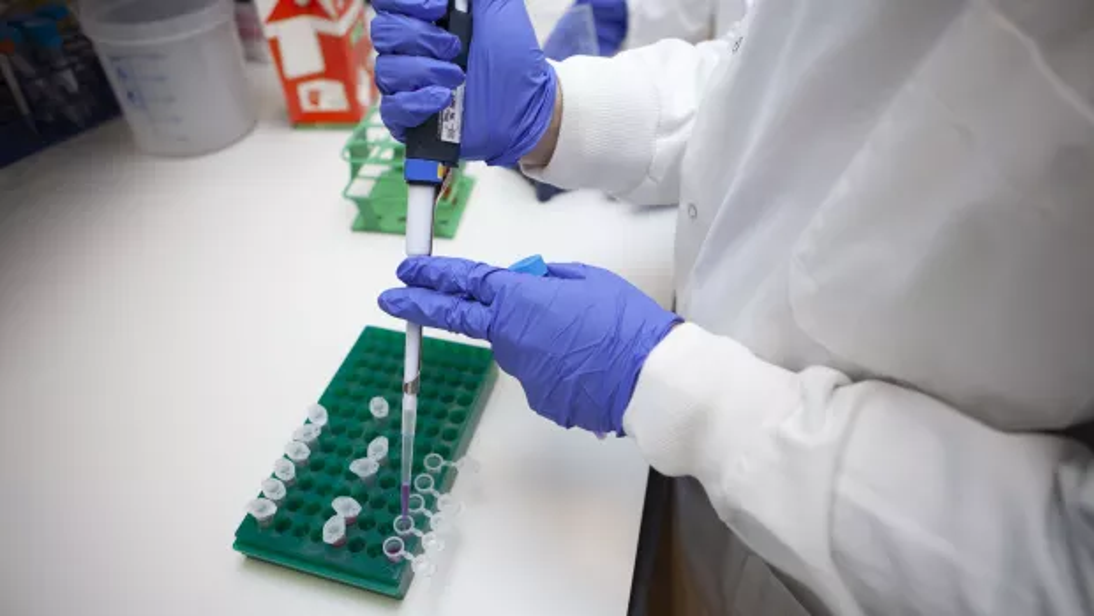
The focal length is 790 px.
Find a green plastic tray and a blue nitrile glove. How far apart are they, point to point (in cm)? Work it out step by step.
Green plastic tray: at (350, 440), depth ≈ 49.4 cm
Blue nitrile glove: at (542, 330), depth ≈ 46.1 cm
Offset across the image ≈ 13.8 cm
Depth offset = 49.4 - 46.1 = 3.3 cm
Distance = √(offset across the image² + depth offset²) = √(13.8² + 3.3²) = 14.2 cm
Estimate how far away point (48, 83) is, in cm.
73.8
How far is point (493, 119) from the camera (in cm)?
54.4
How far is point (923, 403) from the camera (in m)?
0.372
